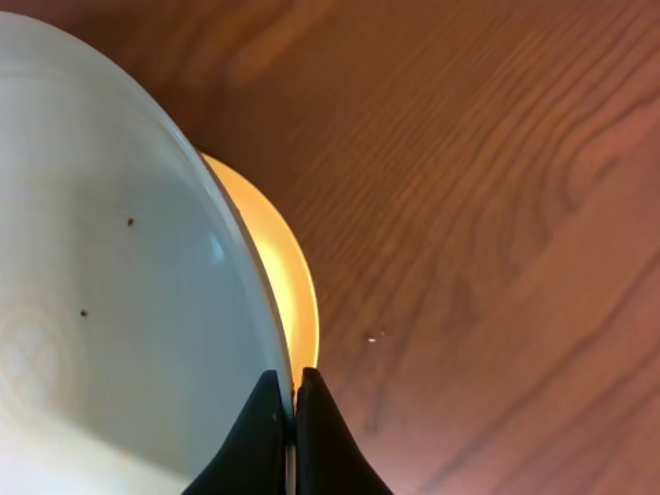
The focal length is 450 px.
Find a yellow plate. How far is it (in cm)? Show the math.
Position in the image: (271, 234)
Endpoints: (242, 177), (315, 361)
Apparent size = √((315 − 242)² + (361 − 177)²) = 198 px
True size ≈ 9.5 cm
Distance = focal length × true size / apparent size = 450 × 9.5 / 198 = 21.6 cm
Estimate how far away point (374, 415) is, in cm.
22.2
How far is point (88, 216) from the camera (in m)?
0.14
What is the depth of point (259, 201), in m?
0.22
